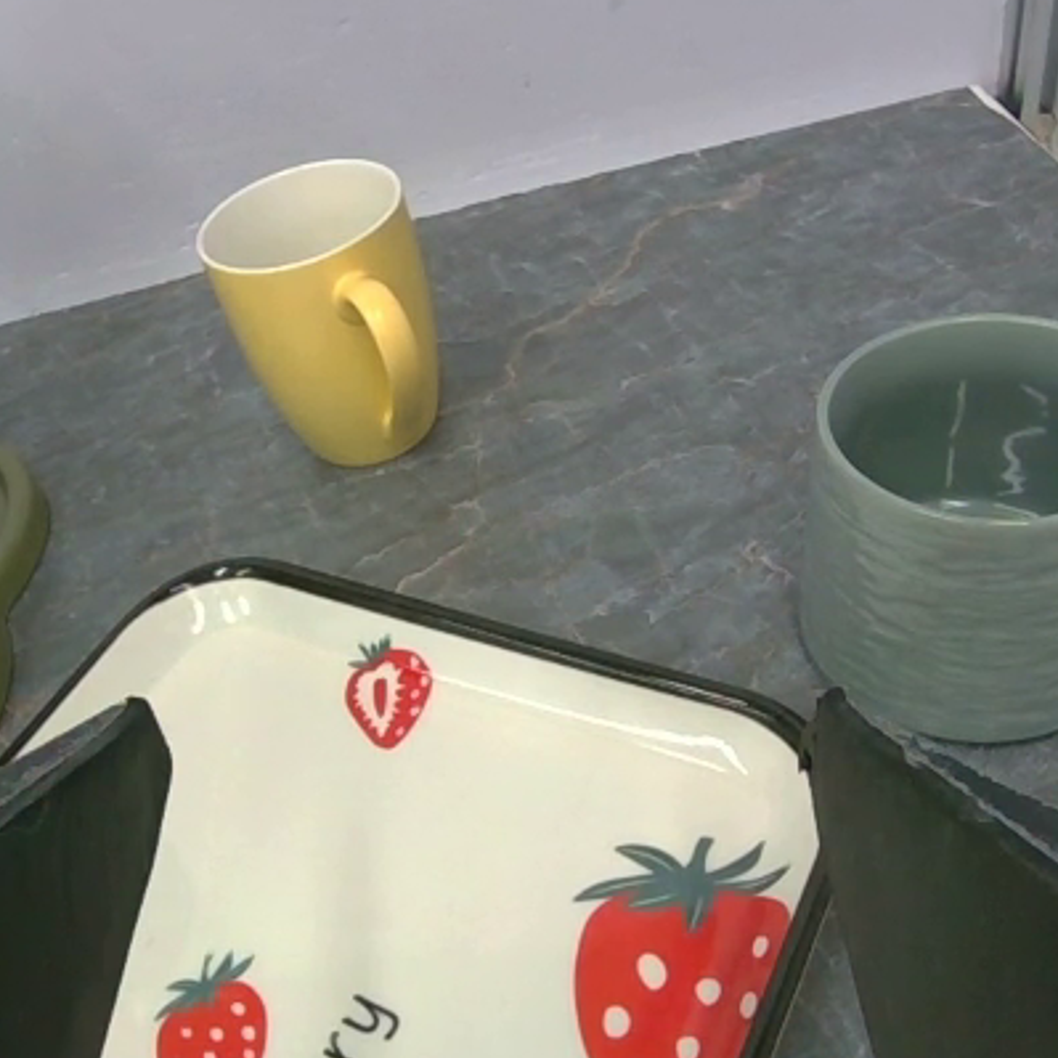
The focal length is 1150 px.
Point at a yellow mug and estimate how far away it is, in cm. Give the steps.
Position in the image: (332, 388)
Endpoints: (286, 169), (370, 463)
Apparent span = √((370 − 286)² + (463 − 169)²) = 306 px
True span ≈ 12.0 cm
Depth = focal length × true span ÷ apparent span = 1150 × 12.0 ÷ 306 = 45.1 cm
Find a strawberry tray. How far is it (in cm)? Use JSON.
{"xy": [481, 905], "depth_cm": 32.7}
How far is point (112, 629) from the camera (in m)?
0.444
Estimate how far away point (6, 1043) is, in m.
0.101
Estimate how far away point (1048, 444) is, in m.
0.330
